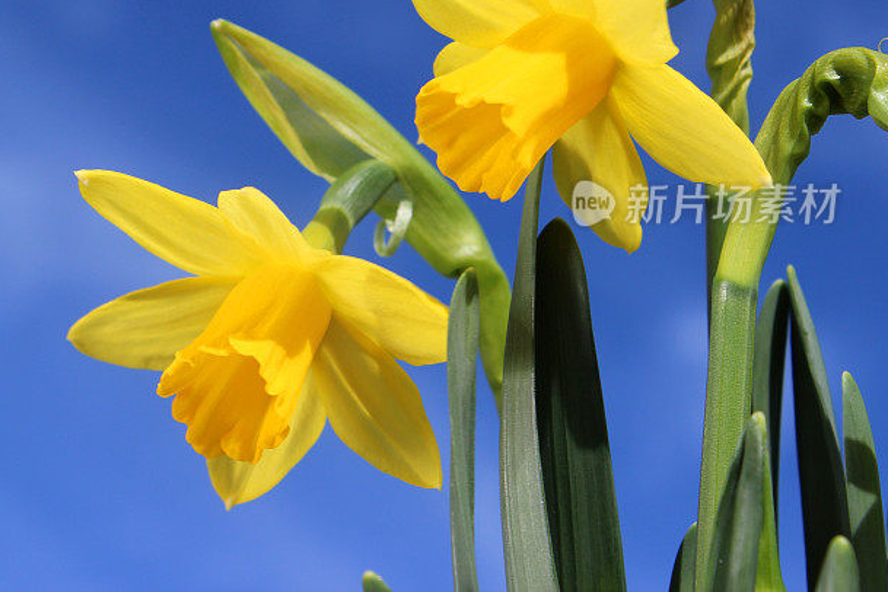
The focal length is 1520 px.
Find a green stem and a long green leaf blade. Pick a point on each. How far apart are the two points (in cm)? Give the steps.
Green stem: pixel (731, 362), depth: about 18.6 cm
Long green leaf blade: pixel (522, 425), depth: about 18.5 cm
Offset in the image plane: about 2.7 cm
Depth offset = 18.6 - 18.5 = 0.1 cm
Total distance = sqrt(offset in the image plane^2 + depth offset^2) = sqrt(2.7^2 + 0.1^2) = 2.7 cm
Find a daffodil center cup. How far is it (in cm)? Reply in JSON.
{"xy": [250, 363], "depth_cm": 19.1}
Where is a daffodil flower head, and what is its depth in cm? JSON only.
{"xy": [556, 56], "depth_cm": 18.4}
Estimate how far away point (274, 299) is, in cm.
19.0
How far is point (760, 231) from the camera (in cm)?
19.2
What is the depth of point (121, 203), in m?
0.194
